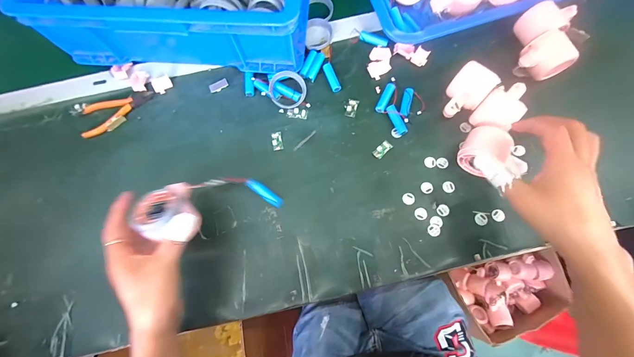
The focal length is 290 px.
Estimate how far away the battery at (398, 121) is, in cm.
44.4
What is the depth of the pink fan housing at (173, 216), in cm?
34.0
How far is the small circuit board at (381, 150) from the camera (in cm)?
43.7
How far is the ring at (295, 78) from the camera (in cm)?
45.8
